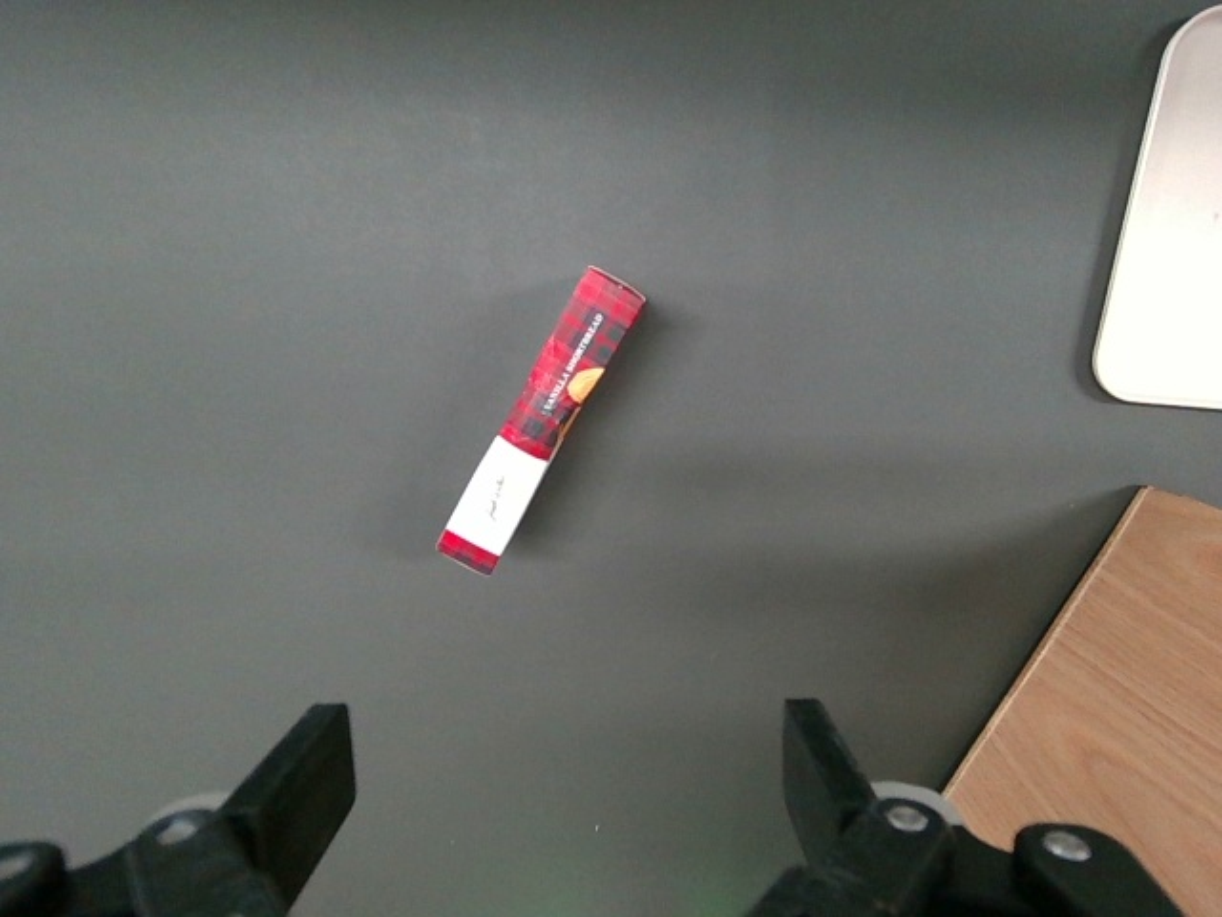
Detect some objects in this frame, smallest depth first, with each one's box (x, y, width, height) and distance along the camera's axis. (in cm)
- red plaid box: [437, 267, 208, 308]; 46.2 cm
- wooden board: [947, 489, 275, 426]; 51.5 cm
- white plastic tray: [1094, 6, 128, 403]; 55.1 cm

